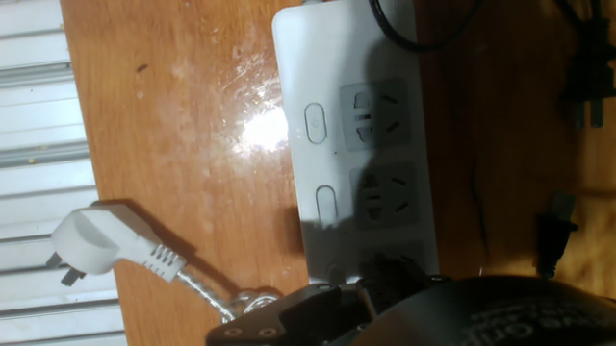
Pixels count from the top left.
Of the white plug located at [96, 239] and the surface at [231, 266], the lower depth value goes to the white plug located at [96, 239].
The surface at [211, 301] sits 0.237 m from the camera.
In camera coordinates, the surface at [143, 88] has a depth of 0.245 m.
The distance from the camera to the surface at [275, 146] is 0.250 m.
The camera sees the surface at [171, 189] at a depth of 0.253 m.
